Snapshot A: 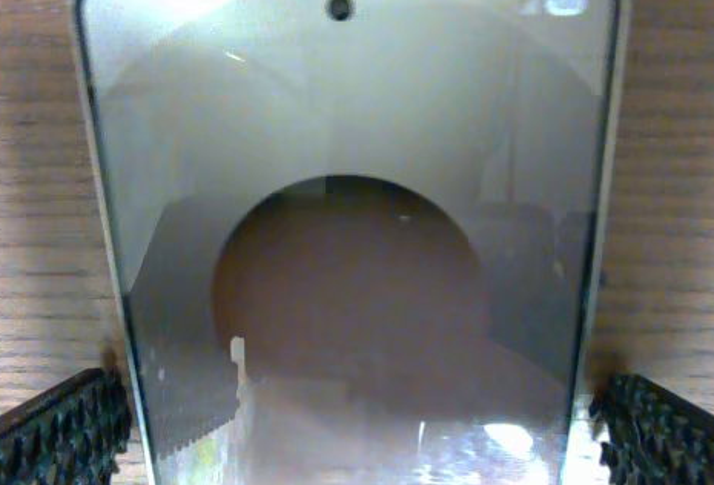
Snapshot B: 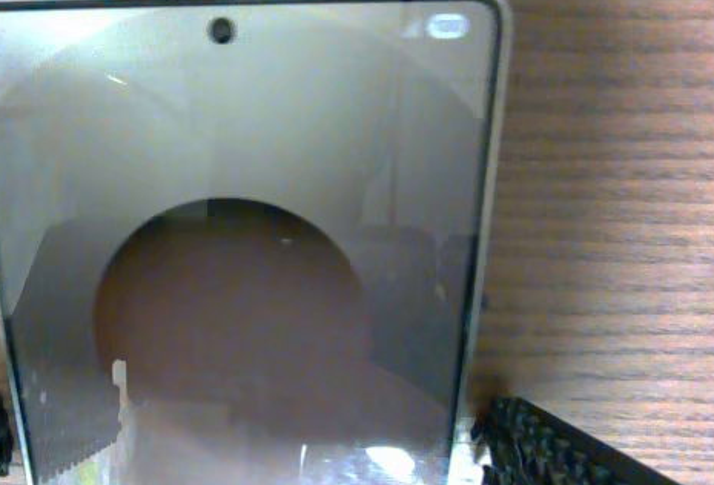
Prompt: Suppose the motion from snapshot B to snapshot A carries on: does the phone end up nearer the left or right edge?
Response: right

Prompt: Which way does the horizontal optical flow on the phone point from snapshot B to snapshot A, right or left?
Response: right

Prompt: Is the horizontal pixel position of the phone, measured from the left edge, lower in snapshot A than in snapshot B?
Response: no

